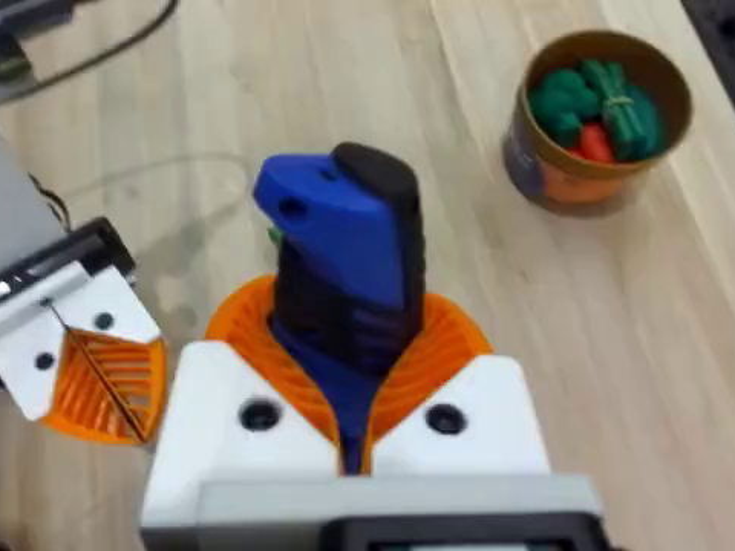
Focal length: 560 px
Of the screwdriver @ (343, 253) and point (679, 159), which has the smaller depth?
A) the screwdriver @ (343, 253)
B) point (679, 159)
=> A
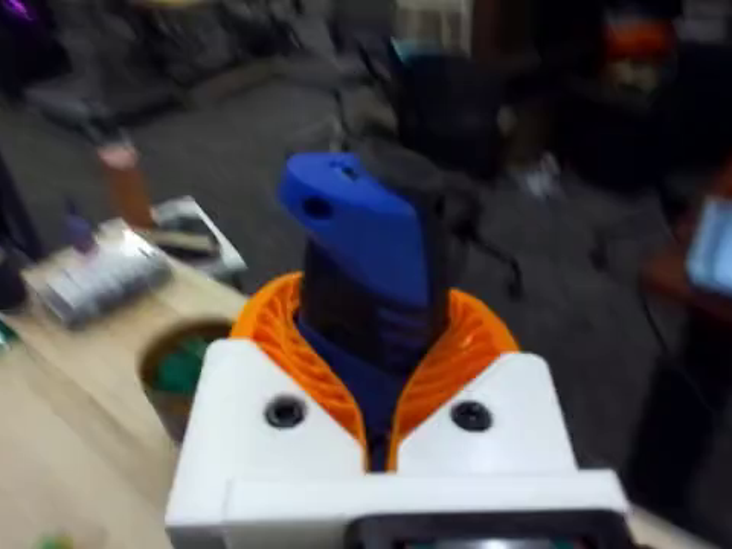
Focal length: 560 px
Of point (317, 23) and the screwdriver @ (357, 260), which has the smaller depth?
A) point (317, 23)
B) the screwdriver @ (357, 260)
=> B
